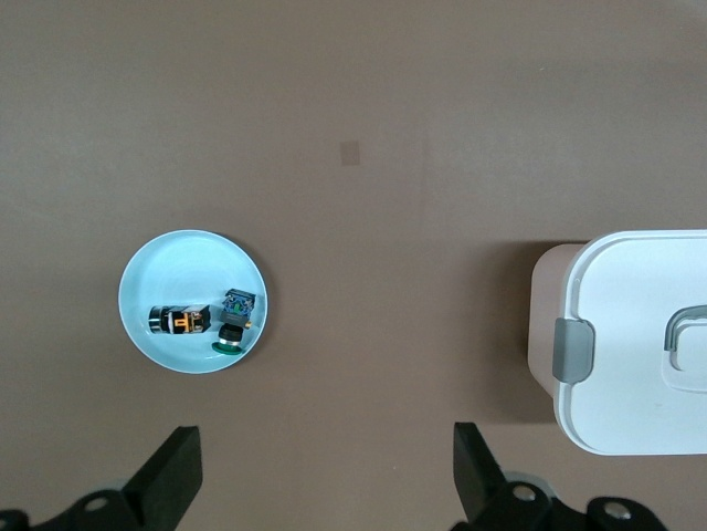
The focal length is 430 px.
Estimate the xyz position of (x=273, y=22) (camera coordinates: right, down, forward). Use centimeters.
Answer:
(-10.1, -29.9, 51.3)

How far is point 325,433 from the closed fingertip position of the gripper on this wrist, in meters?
0.45

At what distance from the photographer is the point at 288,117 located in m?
0.53

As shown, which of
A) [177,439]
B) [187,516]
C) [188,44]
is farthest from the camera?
[187,516]

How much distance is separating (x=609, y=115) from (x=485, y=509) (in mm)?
593

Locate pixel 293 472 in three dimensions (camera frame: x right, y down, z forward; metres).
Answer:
(-0.089, 0.281, 0.593)

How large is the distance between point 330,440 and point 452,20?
1.860 feet

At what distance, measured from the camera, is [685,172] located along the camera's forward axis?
560 millimetres

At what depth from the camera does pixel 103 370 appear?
1.844ft

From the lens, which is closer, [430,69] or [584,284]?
[584,284]

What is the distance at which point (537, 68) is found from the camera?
53.5 centimetres

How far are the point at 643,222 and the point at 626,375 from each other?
0.808ft

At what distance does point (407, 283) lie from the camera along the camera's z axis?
22.22 inches

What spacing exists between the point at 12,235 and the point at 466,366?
0.61 metres

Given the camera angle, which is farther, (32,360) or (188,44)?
(32,360)

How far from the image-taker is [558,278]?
1.477 ft

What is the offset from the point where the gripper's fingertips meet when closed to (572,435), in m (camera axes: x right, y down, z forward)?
(0.235, 0.109, 0.277)

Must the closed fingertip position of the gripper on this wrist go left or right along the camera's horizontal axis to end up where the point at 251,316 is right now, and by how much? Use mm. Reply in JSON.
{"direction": "left", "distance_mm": 126}

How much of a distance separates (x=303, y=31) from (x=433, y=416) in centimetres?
52.6

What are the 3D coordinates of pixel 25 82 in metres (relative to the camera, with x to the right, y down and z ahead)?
(-0.398, -0.226, 0.511)

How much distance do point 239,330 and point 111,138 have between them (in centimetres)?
28.4

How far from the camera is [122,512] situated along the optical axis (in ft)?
0.33

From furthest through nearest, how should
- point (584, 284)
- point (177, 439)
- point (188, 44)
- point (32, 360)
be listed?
point (32, 360)
point (188, 44)
point (584, 284)
point (177, 439)

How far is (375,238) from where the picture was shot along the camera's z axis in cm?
55.5

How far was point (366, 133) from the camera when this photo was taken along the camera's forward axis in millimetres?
536

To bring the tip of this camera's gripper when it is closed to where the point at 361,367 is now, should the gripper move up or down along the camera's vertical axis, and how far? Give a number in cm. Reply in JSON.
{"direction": "down", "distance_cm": 6.9}

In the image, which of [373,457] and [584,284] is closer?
[584,284]
